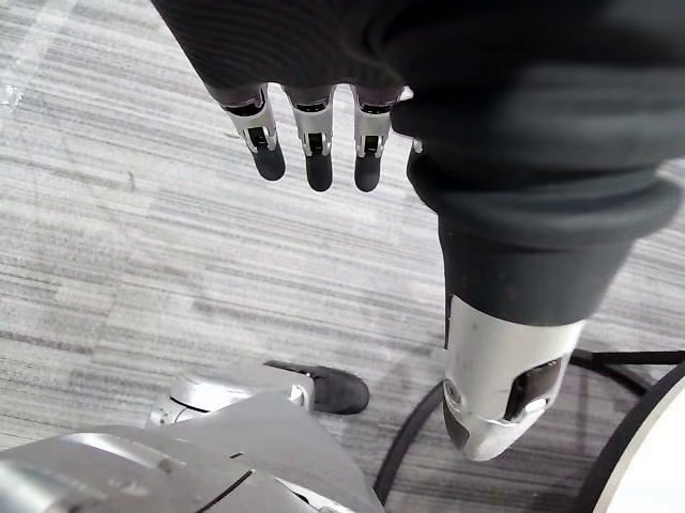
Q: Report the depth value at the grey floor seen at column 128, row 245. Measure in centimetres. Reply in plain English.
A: It's 54.1 centimetres away.
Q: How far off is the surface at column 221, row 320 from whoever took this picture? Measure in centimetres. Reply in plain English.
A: Its depth is about 53.3 centimetres.
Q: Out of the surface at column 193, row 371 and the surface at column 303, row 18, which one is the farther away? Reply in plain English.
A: The surface at column 193, row 371 is more distant.
